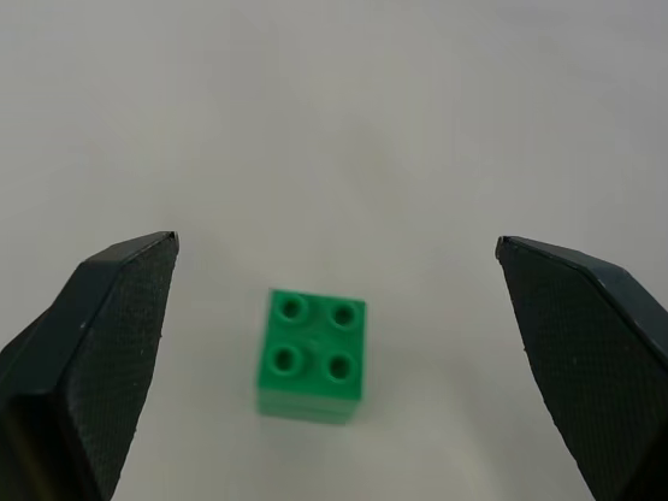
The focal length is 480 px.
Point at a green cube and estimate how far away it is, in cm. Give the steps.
Pixel: (309, 354)
Edge pixels: (263, 350), (363, 363)
Size in the image = √((363 - 263)² + (363 - 350)²) = 101 px
Physical size ≈ 2.9 cm
Depth = focal length × physical size / size in the image = 480 × 2.9 / 101 = 13.8 cm
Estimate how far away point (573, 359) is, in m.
0.07
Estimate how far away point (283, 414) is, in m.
0.14
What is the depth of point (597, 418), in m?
0.07
